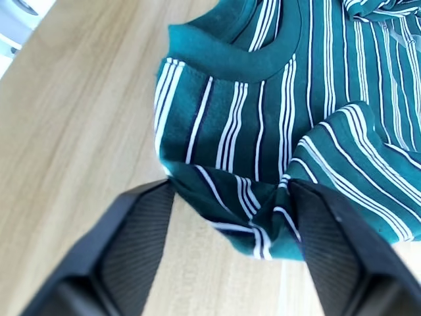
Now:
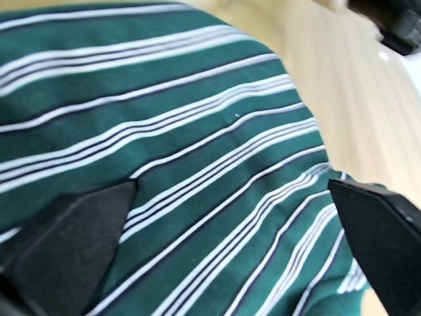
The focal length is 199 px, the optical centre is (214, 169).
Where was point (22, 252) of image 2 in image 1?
on the gripper
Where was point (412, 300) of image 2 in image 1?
on the gripper
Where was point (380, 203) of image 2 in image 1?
on the gripper
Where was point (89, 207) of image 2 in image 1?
on the gripper
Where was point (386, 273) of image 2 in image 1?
on the gripper
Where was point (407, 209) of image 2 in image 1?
on the gripper
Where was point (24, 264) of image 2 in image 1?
on the gripper
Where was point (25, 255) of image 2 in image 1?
on the gripper
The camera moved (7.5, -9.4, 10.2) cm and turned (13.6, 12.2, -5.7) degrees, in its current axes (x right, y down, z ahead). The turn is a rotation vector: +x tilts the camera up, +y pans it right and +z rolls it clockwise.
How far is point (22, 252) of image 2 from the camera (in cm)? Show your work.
Same point in image 1: it moves with the camera, so can't triangulate
Depth ~ 5.1 cm
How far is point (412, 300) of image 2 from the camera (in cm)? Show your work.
Same point in image 1: it moves with the camera, so can't triangulate
Depth ~ 5.2 cm
